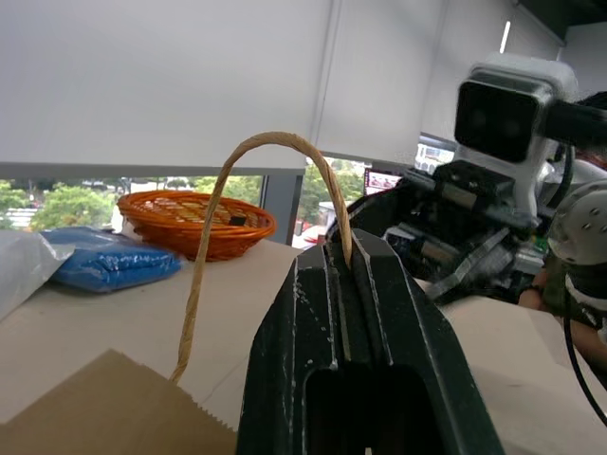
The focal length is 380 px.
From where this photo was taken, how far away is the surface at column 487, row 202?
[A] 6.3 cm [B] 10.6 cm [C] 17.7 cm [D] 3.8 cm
[C]
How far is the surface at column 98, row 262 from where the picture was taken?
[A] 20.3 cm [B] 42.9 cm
[B]
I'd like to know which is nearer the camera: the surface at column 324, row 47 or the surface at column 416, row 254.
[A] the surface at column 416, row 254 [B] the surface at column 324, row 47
[A]
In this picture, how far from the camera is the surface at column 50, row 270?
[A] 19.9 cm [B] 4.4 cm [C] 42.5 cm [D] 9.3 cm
[C]
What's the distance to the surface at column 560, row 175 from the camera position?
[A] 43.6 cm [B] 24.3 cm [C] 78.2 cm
[B]
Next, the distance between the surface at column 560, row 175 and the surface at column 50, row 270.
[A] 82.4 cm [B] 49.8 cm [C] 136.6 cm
[B]
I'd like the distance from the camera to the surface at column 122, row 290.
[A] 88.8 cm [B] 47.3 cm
[B]
